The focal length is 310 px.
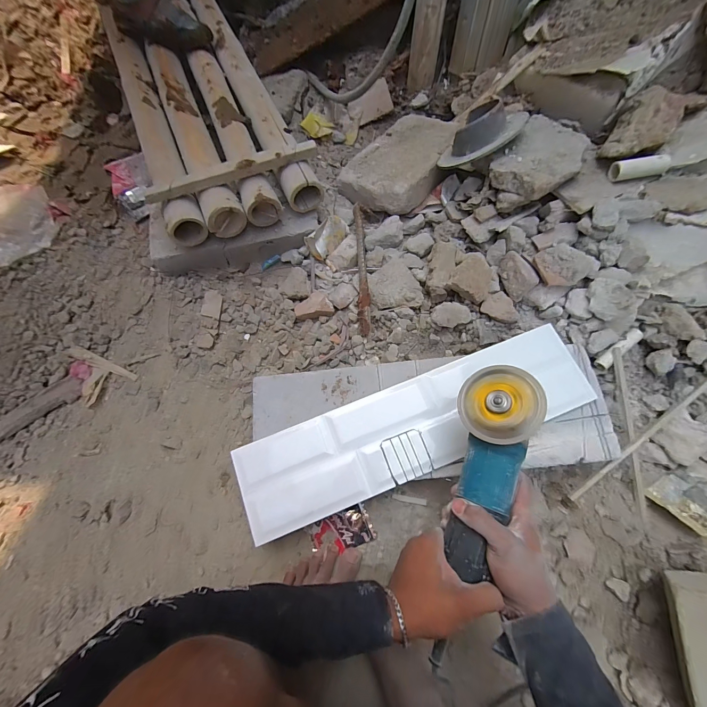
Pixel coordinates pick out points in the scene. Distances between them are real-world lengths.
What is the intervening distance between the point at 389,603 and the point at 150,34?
4.179 feet

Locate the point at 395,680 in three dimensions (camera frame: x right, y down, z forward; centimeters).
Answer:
(5.7, 44.8, 42.7)

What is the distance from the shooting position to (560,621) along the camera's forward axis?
0.985 feet

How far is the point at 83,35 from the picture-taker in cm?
117.2

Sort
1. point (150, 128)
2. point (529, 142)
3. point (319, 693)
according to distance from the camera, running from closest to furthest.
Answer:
point (319, 693) → point (529, 142) → point (150, 128)

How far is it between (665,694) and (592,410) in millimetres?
408

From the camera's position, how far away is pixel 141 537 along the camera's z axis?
505mm

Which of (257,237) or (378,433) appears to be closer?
(378,433)

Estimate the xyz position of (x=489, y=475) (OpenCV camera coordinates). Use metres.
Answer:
(0.165, 0.148, 0.377)

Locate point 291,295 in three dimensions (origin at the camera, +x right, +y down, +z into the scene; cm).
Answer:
(-13.9, -12.9, 69.6)

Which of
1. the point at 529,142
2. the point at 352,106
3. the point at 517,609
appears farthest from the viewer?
the point at 352,106

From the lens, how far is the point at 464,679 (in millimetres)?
469

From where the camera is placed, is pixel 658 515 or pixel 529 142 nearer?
pixel 658 515

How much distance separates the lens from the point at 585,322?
56.3 cm

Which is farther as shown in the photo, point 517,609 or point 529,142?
point 529,142

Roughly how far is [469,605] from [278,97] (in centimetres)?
119.2

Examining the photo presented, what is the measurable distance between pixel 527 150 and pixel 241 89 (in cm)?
67.3

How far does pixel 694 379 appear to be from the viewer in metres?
0.541

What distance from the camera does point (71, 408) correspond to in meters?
0.620

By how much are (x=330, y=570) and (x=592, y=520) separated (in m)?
0.458

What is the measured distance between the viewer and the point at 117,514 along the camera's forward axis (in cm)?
51.0

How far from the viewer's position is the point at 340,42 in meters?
0.900

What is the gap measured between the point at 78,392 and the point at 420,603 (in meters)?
0.729
